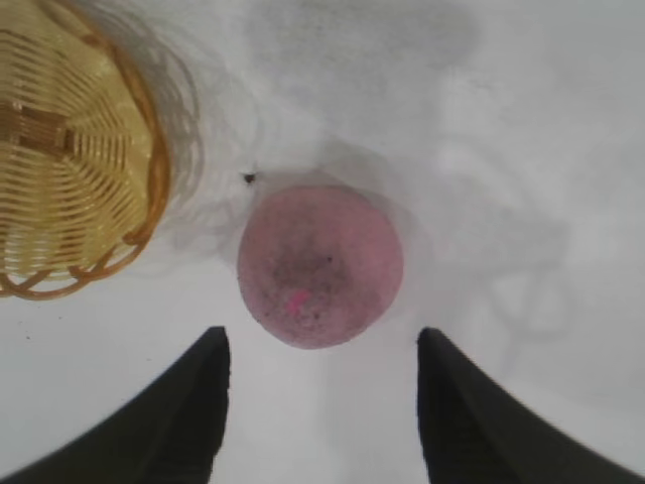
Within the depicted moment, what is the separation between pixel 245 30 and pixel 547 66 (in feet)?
0.364

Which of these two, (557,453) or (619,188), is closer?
(557,453)

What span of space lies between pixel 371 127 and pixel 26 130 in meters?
0.132

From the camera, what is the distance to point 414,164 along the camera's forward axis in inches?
7.92

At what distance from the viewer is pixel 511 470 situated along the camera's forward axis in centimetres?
6.9

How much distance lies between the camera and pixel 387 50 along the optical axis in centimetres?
19.1

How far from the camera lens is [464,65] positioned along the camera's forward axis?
7.50 inches

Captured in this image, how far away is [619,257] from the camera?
206 mm

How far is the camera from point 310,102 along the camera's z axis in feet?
0.649

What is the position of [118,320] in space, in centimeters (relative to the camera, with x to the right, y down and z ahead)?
(-9.2, 3.9, 23.0)

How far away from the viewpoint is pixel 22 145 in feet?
0.658

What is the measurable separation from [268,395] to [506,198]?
0.135 metres

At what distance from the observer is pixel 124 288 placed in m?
0.226

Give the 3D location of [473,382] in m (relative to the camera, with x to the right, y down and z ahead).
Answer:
(0.027, 0.028, 0.095)

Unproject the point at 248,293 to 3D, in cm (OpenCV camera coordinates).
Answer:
(-2.7, 2.2, 18.3)

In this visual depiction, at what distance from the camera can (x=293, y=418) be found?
0.785 feet

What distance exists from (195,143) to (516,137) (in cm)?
12.4

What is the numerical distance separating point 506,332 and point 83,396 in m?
0.193

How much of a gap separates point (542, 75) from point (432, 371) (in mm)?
132

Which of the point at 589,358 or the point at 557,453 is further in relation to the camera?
the point at 589,358
